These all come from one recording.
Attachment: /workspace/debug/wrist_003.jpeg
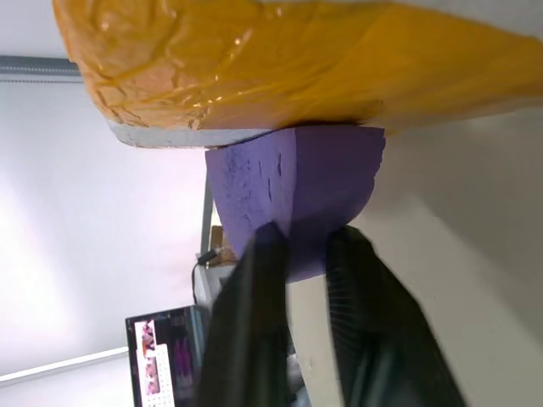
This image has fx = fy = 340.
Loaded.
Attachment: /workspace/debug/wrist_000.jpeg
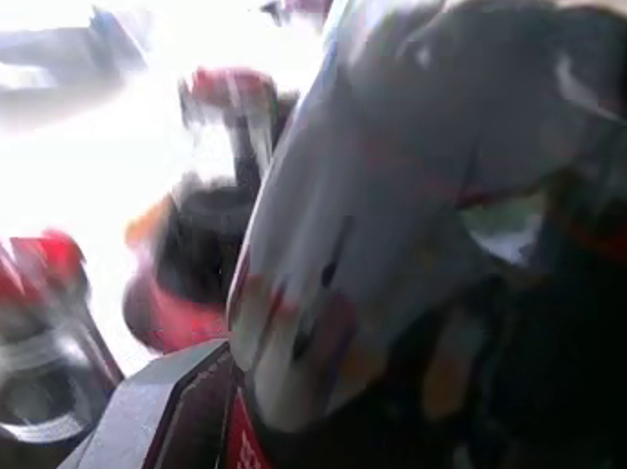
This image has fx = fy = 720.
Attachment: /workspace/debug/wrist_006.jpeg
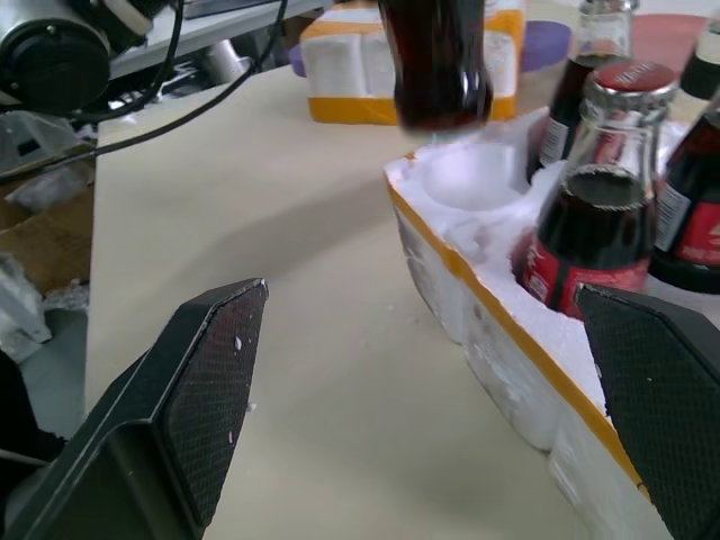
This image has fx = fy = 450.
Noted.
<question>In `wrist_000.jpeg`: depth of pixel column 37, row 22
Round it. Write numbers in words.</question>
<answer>Twenty-one inches</answer>
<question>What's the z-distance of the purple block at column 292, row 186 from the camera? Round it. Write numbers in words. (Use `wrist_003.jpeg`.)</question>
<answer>Three inches</answer>
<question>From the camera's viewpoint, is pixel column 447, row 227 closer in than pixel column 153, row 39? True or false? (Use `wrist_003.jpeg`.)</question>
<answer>False</answer>
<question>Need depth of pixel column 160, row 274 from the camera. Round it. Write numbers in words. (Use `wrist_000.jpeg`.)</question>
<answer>Nine inches</answer>
